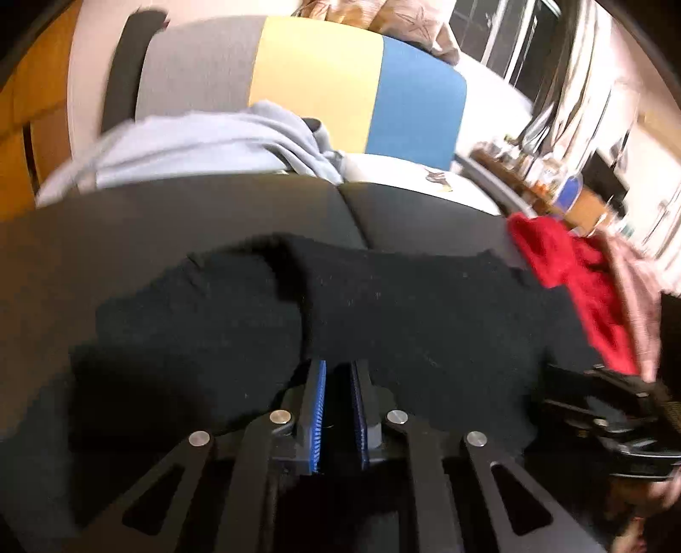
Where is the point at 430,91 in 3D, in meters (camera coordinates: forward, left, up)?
(0.677, -0.339, 0.727)

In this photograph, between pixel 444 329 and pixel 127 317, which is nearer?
pixel 127 317

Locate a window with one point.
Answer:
(510,38)

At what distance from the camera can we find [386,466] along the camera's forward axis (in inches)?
2.55

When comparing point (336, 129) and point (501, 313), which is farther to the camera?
point (336, 129)

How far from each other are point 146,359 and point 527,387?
0.243 m

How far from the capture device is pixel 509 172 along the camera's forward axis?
1004 millimetres

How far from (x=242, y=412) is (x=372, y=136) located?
34.36 inches

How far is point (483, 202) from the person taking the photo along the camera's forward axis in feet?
2.229

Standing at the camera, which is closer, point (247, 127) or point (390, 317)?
point (390, 317)

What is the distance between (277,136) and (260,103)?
186 mm

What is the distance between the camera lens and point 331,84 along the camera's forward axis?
1.981 ft

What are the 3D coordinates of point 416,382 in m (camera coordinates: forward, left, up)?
(0.134, -0.045, -0.047)

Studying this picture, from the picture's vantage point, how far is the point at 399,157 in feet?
2.667

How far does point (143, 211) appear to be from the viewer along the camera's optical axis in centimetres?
19.8

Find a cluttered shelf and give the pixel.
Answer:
(553, 178)

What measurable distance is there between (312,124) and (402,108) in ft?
1.132

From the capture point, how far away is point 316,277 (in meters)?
0.158

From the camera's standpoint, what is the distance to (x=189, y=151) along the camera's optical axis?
0.419 metres
